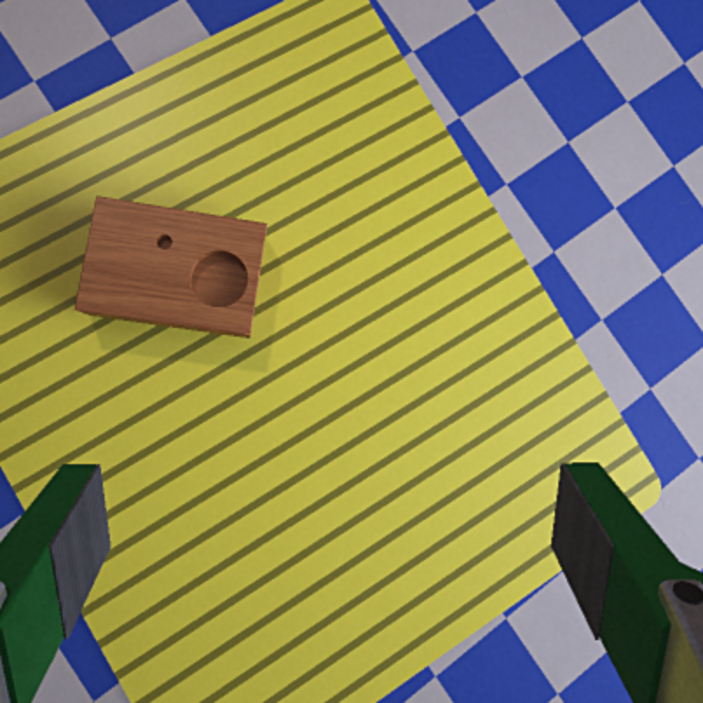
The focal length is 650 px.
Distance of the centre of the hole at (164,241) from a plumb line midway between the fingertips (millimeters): 111
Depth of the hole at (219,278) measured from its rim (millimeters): 8
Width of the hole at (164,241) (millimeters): 7
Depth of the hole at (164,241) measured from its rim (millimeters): 5
